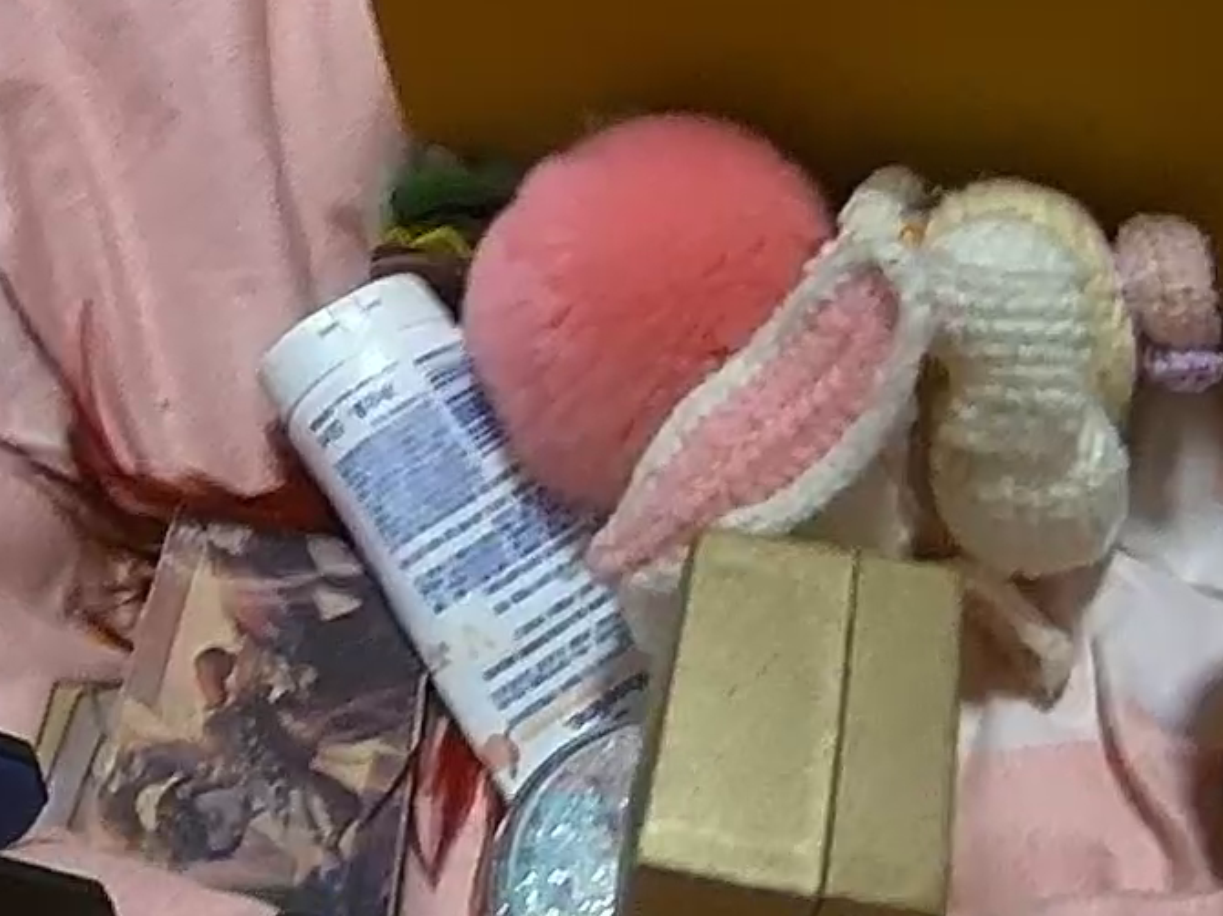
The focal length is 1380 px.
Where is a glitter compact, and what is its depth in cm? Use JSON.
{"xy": [557, 865], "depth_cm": 24.7}
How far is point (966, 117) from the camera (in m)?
0.243
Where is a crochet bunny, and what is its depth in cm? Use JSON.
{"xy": [997, 391], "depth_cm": 21.3}
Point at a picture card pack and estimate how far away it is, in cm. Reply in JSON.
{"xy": [250, 721], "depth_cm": 25.9}
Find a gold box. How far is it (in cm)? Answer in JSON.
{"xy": [798, 756], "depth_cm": 19.0}
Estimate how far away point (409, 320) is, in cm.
28.3
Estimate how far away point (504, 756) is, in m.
0.269
